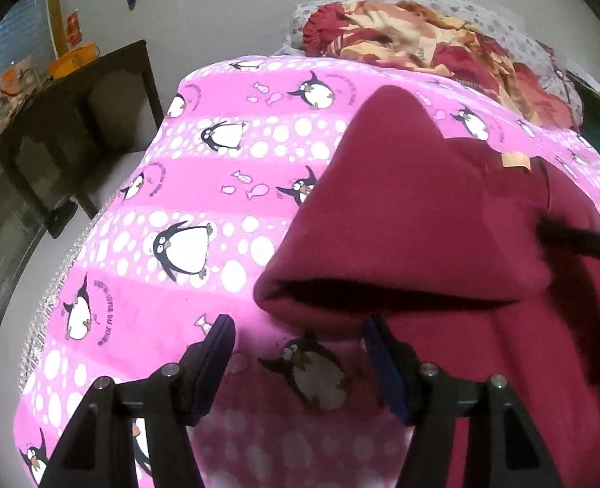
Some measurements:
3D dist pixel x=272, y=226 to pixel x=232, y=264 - 43 mm
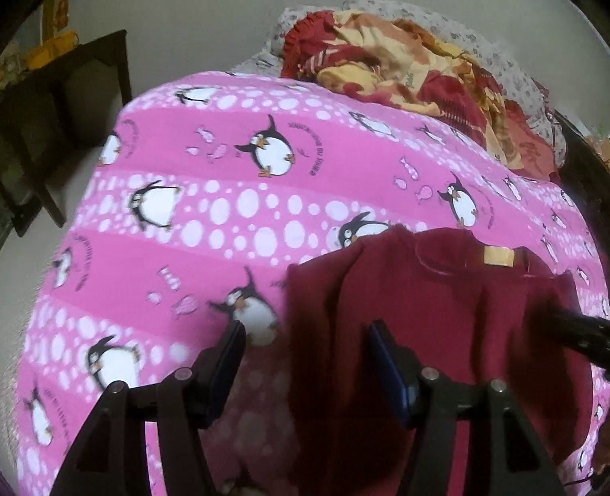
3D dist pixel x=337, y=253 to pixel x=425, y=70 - 636 mm
